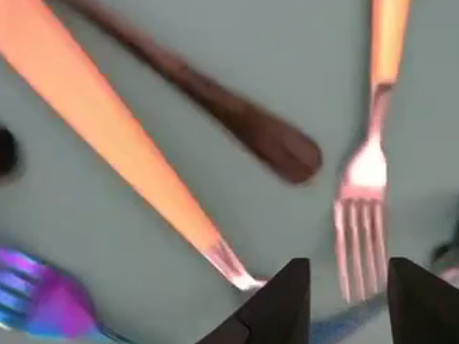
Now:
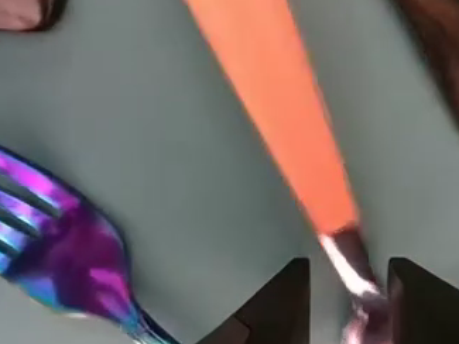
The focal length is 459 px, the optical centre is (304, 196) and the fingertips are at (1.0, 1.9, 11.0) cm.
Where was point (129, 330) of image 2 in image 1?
out of view
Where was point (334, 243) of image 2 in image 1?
[213, 255]
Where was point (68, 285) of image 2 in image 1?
[55, 324]
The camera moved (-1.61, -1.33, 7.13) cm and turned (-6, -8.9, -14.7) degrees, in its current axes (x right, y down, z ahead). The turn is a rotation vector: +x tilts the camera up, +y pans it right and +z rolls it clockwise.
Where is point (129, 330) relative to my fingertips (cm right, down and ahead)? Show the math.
Match in image 1: out of view, so can't triangulate
Depth ≈ 10.7 cm
Right of the camera = (x − centre x) × depth ÷ focal length = (129 − 304) × 10.7 ÷ 459 = -4.1 cm
Down from the camera = (y − centre y) × depth ÷ focal length = (330 − 196) × 10.7 ÷ 459 = 3.1 cm
From the fingertips = (right, down, depth) − fingertips = (-4.1, 3.1, 10.7) − (1.0, 1.9, 11.0) = (-5.1, 1.2, -0.3) cm
Between the fingers? no
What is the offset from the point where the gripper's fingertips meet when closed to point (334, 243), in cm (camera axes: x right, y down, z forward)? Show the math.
Match in image 1: (213, 255)
Lens distortion: small
With the camera's turn undone = (213, 255) rotated by (6, 8.9, 14.7) degrees = (280, 191)
Parallax in x = 280 − 334 = -54 px
Pixels from centre = 280 − 304 = -24 px
Depth = (focal length × move right − pixels from centre × move ahead) ÷ parallax = (459 × (-1.61) − (-24) × 7.13) ÷ (-54) = (-738.99 − (-171.12)) ÷ (-54) = -567.87 ÷ (-54) = 10.5 cm
Right of the camera = (x − centre x) × depth ÷ focal length = (334 − 304) × 10.5 ÷ 459 = 0.7 cm
Down from the camera = (y − centre y) × depth ÷ focal length = (243 − 196) × 10.5 ÷ 459 = 1.1 cm
From the fingertips = (right, down, depth) − fingertips = (0.7, 1.1, 10.5) − (1.0, 1.9, 11.0) = (-0.3, -0.8, -0.5) cm
Between the fingers? yes
